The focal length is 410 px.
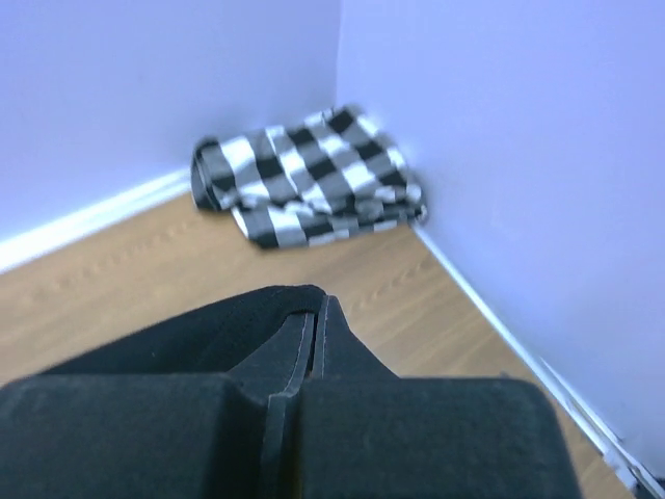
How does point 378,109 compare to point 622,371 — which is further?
point 378,109

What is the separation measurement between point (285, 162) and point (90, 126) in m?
0.257

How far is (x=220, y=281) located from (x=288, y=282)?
3.61 inches

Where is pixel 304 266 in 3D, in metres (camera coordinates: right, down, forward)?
(-0.043, 0.021, 0.576)

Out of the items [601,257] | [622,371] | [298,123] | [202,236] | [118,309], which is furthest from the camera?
[298,123]

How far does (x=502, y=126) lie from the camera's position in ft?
1.487

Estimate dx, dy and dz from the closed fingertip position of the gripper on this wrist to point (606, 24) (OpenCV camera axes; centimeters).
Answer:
(22.5, -20.3, 17.6)

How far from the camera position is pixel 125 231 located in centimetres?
58.2

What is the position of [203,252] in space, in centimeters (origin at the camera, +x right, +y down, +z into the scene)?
(-18.7, 0.1, 57.5)

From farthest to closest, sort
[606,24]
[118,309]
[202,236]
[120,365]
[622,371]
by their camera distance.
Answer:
[202,236] → [118,309] → [622,371] → [606,24] → [120,365]

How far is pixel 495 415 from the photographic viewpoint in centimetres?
3.2

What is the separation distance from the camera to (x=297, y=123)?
703 millimetres

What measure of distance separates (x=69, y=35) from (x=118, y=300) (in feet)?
1.018

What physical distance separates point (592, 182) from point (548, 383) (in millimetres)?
286

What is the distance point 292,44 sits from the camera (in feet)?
1.905

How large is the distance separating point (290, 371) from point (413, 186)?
0.545 meters

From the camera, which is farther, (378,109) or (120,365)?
(378,109)

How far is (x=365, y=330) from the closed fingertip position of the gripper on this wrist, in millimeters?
399

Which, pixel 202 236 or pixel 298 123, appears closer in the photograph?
pixel 202 236

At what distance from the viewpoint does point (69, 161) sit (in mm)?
524

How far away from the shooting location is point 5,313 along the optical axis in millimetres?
512

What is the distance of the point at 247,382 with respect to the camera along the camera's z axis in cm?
7.5

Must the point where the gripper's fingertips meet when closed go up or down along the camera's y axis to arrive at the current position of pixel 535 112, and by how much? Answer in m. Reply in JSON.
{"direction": "up", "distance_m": 0.161}

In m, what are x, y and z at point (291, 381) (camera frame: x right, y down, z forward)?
(-0.008, 0.024, 0.076)

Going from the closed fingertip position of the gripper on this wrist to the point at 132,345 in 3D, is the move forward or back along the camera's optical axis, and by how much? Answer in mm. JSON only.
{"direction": "forward", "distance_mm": 44}

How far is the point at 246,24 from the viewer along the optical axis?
0.519 meters
